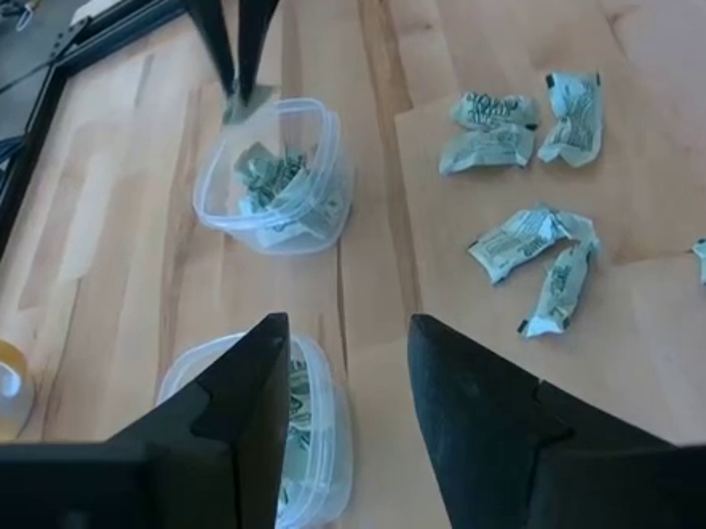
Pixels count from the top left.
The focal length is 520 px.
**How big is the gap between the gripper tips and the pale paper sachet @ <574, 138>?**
Distance is 8.1 in.

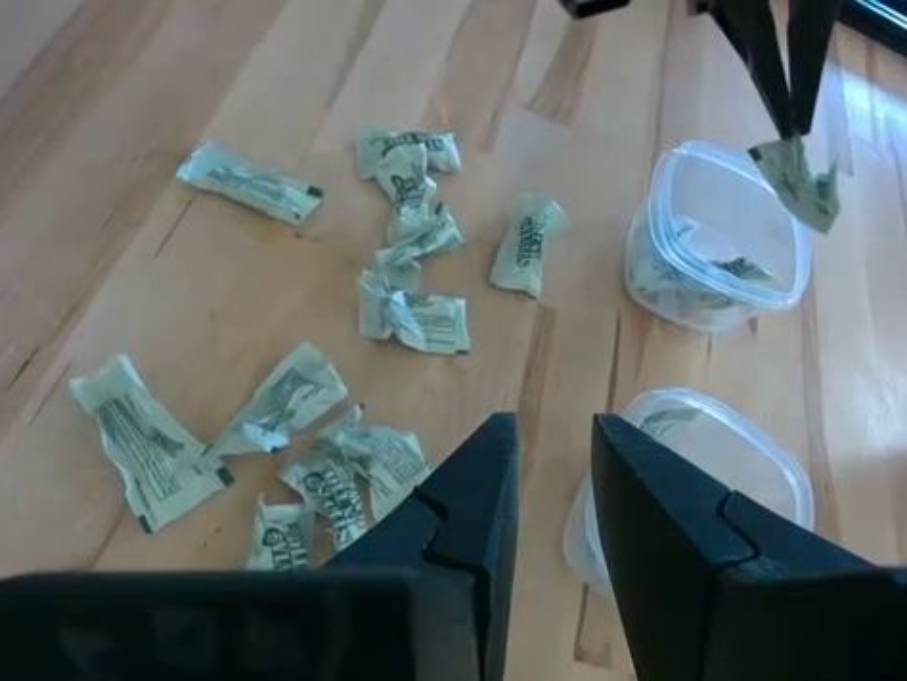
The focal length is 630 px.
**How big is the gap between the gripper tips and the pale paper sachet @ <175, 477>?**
Distance is 6.8 in.

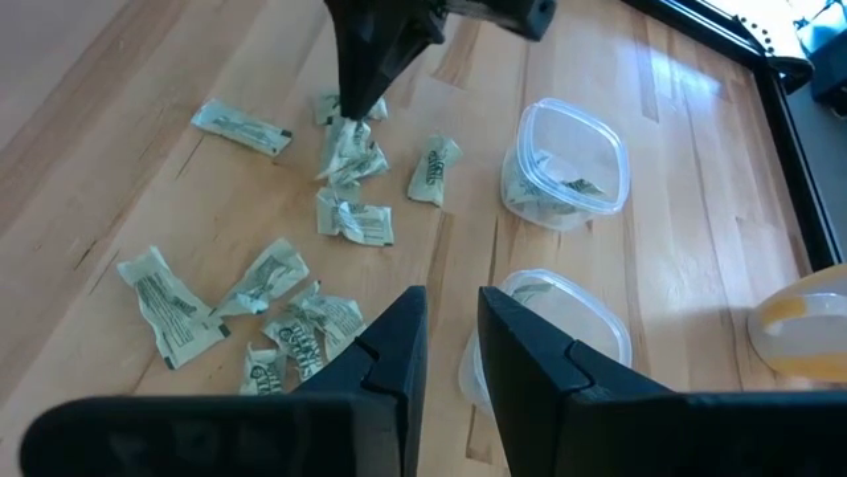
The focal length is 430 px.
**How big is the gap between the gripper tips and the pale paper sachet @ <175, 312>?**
Distance is 7.0 in.

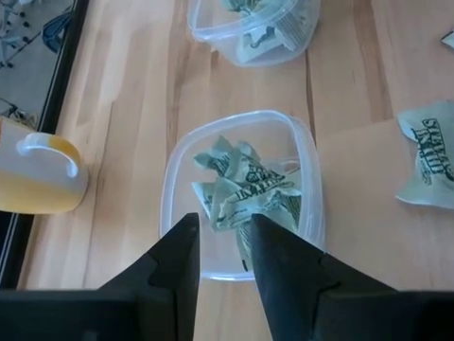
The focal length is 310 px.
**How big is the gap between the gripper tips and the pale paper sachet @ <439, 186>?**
Distance is 4.3 in.

